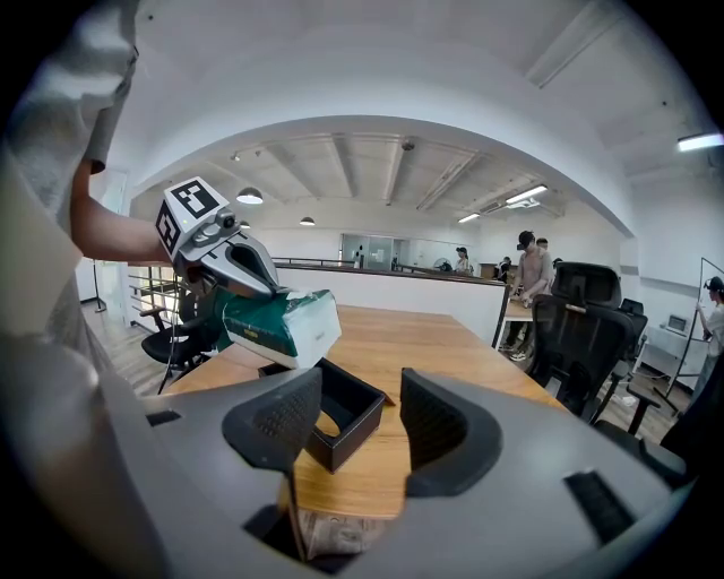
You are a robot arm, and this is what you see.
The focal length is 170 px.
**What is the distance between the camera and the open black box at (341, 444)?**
6.9 inches

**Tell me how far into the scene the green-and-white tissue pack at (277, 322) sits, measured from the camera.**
6.2 inches

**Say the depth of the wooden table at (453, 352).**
23.5 inches

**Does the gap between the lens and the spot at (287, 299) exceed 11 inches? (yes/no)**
no

